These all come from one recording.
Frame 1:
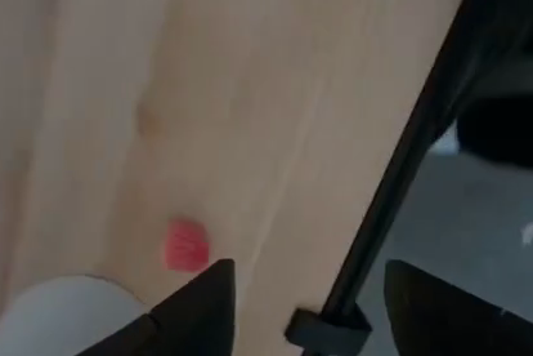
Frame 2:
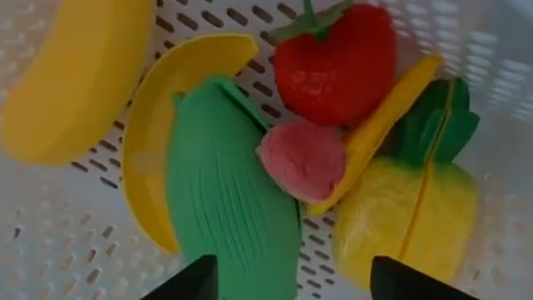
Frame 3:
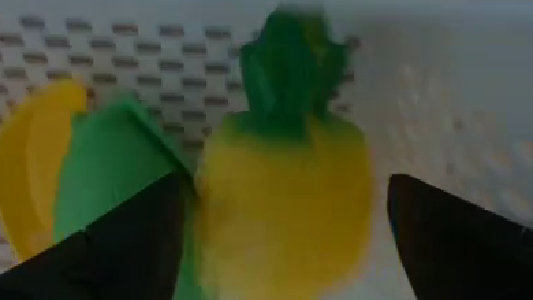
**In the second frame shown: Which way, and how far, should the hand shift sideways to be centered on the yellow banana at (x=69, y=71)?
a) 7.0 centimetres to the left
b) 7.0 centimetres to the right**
a) 7.0 centimetres to the left

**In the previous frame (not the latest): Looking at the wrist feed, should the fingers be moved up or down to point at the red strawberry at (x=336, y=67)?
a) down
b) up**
b) up

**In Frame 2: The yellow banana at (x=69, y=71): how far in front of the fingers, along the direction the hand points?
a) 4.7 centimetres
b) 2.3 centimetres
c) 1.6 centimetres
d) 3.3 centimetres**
d) 3.3 centimetres

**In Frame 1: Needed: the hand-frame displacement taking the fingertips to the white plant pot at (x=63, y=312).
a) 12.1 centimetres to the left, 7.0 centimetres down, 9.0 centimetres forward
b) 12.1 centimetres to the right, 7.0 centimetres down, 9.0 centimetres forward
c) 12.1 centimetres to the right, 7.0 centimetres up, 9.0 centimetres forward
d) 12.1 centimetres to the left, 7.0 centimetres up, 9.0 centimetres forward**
a) 12.1 centimetres to the left, 7.0 centimetres down, 9.0 centimetres forward

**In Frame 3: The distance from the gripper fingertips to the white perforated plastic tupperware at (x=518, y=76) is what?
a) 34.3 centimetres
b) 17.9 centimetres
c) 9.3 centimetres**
c) 9.3 centimetres

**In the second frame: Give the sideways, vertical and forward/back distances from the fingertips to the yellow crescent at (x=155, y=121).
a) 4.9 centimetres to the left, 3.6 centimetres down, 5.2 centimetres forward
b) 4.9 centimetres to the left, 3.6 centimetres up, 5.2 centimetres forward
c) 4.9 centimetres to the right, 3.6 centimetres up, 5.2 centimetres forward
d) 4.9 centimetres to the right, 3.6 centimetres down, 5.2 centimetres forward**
b) 4.9 centimetres to the left, 3.6 centimetres up, 5.2 centimetres forward

